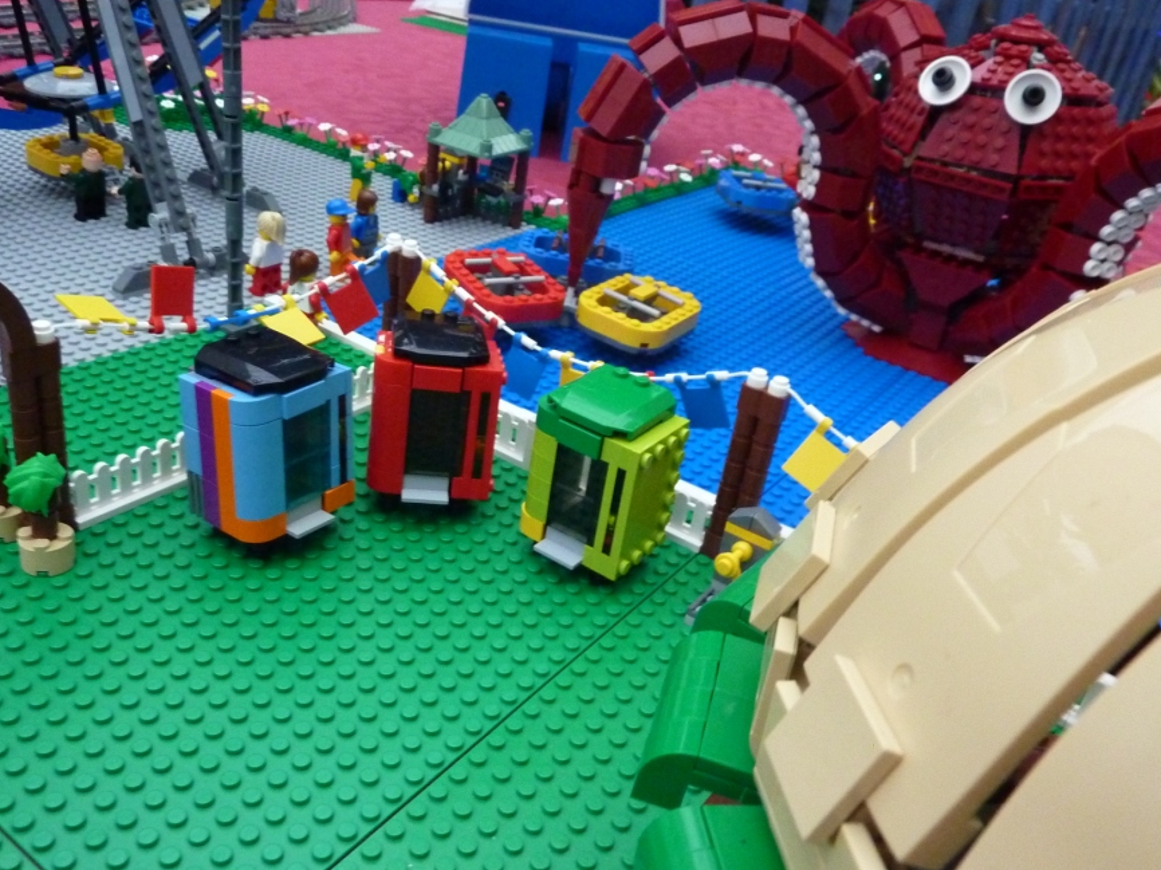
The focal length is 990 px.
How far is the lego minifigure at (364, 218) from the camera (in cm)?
55.9
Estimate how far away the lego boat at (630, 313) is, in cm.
48.8
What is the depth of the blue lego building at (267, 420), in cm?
33.1
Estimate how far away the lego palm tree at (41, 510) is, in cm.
30.3
